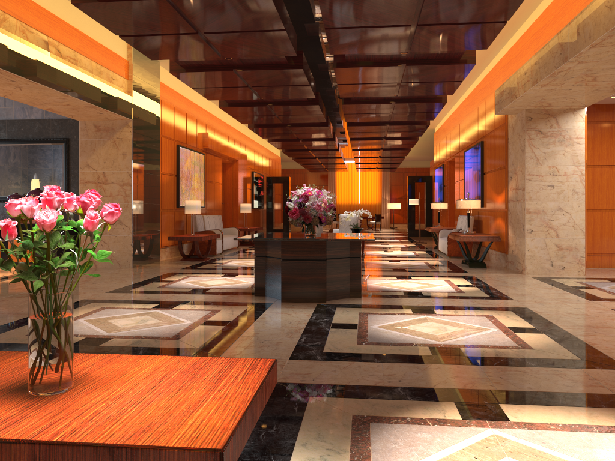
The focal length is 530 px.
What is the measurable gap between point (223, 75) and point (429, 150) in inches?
796

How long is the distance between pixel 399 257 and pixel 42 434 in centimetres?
1107

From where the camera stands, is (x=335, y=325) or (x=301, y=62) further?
(x=301, y=62)

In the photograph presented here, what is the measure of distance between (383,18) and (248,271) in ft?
16.3

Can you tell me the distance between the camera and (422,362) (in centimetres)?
371

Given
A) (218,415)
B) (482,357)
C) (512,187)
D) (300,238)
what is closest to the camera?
(218,415)

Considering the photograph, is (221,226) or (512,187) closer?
(512,187)

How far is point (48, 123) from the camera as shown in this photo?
1113 centimetres

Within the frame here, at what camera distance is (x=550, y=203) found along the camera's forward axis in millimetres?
8735

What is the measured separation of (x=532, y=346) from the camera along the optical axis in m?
4.13

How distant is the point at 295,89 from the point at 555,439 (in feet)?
26.7

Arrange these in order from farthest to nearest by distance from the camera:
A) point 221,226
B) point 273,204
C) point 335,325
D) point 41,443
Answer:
point 273,204, point 221,226, point 335,325, point 41,443

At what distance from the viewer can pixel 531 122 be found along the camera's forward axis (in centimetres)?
877

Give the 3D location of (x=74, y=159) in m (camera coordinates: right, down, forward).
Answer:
(-4.84, -1.02, 11.06)

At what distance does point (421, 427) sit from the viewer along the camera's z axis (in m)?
2.59

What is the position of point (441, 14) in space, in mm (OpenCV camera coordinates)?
(1522, -2206, 6033)

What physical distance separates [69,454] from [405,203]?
107 ft

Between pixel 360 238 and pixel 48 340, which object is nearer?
pixel 48 340

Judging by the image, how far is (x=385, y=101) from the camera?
11.1 m

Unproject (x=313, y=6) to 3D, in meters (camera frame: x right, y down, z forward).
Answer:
(0.09, -3.08, 8.08)

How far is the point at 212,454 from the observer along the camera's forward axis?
116 centimetres

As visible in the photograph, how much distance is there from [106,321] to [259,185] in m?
16.6

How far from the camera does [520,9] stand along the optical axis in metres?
8.26
